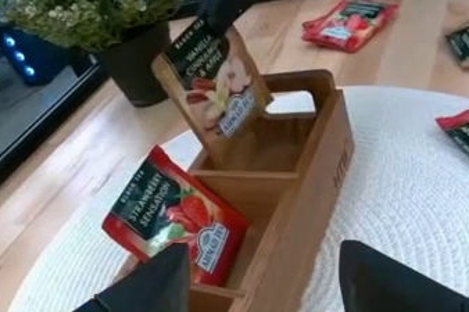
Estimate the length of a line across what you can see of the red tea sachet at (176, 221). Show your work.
True size ~ 7.6 cm
Edges: (126, 187), (234, 261)
Size in pixels = sqrt((234 - 126)**2 + (261 - 187)**2) = 131 px
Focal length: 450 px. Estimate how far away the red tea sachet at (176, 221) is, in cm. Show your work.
Distance = focal length * true size / size in pixels = 450 * 7.6 / 131 = 26.1 cm
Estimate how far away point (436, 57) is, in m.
0.38
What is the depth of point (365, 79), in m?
0.39
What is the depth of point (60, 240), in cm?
38.4
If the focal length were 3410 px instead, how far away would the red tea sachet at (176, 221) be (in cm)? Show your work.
Distance = focal length * true size / size in pixels = 3410 * 7.6 / 131 = 197.8 cm
